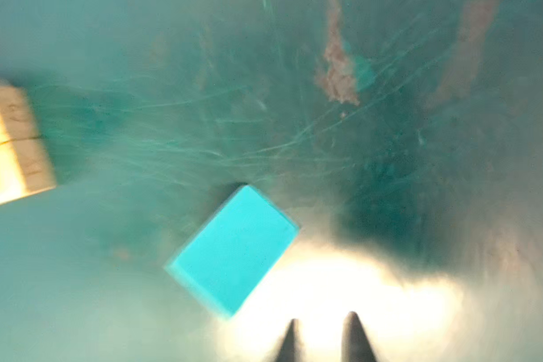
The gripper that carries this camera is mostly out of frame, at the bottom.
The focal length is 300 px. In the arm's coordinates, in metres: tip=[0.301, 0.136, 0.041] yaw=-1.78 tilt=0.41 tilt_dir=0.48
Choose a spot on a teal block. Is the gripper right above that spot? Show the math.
Teal block: pixel (228, 256)
Going straight down, the gripper lands at: (332, 278)
Error right in the image ≈ -0.037 m
Error up in the image ≈ 0.014 m
Image right, in the arm's axes = (cos(yaw), sin(yaw)) = (cos(-1.78), sin(-1.78)) = (-0.208, -0.978)
Image up, in the arm's axes = (-sin(yaw), cos(yaw)) = (0.978, -0.208)
Move = error right × image right + error up × image up = -0.037 × (-0.208, -0.978) + 0.014 × (0.978, -0.208) = (0.021, 0.033) m
Goal = tip + move = (0.301, 0.136) + (0.021, 0.033) = (0.322, 0.169) m
Length of the move = √(0.021² + 0.033²) = 0.039 m
Lined up (within 0.02 m)? 0.039 ≥ 0.02, so no
